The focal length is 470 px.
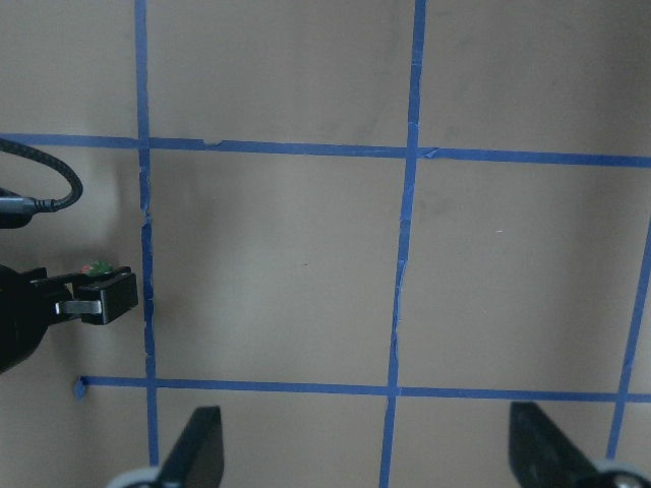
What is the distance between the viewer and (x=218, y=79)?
420 mm

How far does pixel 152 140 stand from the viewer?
43.0 cm

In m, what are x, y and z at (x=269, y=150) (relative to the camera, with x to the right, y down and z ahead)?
(-0.053, -0.087, 0.433)

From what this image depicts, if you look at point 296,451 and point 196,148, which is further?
point 296,451

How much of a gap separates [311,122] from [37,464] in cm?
45.3

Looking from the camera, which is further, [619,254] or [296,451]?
[296,451]

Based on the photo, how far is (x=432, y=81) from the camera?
1.383 feet

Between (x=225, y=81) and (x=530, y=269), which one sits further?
(x=530, y=269)

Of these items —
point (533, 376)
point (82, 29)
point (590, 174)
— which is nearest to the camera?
point (82, 29)

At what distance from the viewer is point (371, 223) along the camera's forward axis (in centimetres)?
44.7

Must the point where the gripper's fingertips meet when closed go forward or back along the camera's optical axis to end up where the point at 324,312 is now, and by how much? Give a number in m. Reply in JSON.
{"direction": "forward", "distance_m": 0.304}

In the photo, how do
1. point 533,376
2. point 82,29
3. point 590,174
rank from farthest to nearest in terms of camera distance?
point 533,376 > point 590,174 > point 82,29

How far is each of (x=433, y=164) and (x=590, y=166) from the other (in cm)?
14.6

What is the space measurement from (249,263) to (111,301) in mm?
129

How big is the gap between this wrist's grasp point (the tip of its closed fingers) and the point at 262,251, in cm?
30.4

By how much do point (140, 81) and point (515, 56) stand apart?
33.3cm

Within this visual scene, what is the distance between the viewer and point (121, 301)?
0.386 meters

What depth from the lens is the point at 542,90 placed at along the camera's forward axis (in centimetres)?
42.4

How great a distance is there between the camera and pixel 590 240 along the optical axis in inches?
17.78

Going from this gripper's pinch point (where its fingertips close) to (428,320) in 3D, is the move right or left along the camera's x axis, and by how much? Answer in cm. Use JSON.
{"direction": "right", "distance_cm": 8.8}

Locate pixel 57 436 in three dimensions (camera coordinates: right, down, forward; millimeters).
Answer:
(-279, 198, 487)

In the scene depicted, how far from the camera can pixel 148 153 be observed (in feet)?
1.417

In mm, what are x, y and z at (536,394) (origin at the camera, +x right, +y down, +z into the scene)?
(214, 153, 483)

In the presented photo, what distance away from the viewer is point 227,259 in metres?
0.452

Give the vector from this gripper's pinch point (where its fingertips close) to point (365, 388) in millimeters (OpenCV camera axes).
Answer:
(27, 88, 320)

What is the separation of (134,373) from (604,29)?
54.4 cm

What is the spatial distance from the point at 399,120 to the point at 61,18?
0.309 metres
